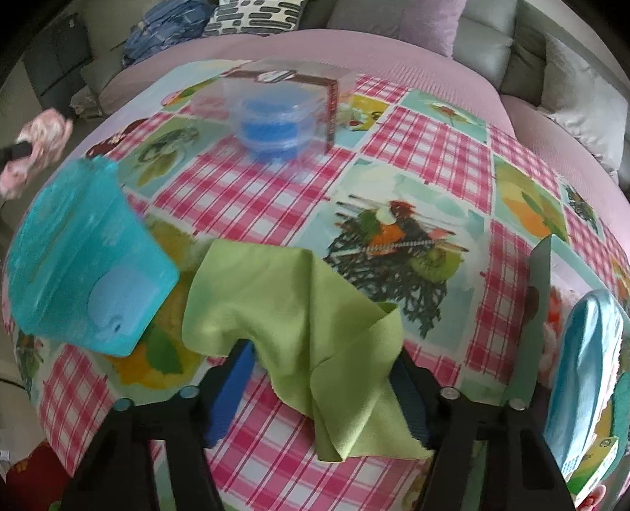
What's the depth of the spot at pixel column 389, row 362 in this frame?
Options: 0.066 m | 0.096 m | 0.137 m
0.096 m
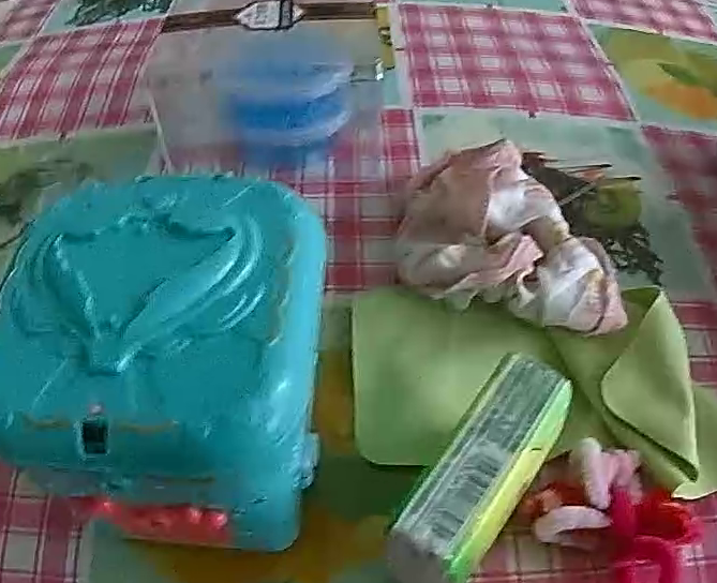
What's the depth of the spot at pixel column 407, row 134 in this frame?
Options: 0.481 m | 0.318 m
0.318 m
